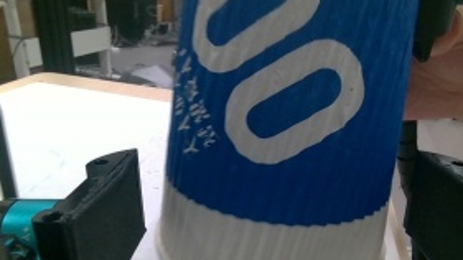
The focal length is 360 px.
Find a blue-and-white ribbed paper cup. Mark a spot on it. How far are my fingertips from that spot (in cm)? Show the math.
Where the fingertips would meet: at (272, 191), depth: about 11.4 cm
Blue-and-white ribbed paper cup: at (294, 53), depth: about 7.3 cm
Forward = object depth - fingertip depth = 7.3 - 11.4 = -4.1 cm
Right of the fingertips: about 0.1 cm
Down from the fingertips: about -3.1 cm
Straight-line distance = sqrt(forward^2 + right^2 + down^2) = sqrt((-4.1)^2 + 0.1^2 + (-3.1)^2) = 5.1 cm
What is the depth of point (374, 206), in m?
0.088
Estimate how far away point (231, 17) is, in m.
0.073
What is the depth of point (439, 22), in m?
0.091
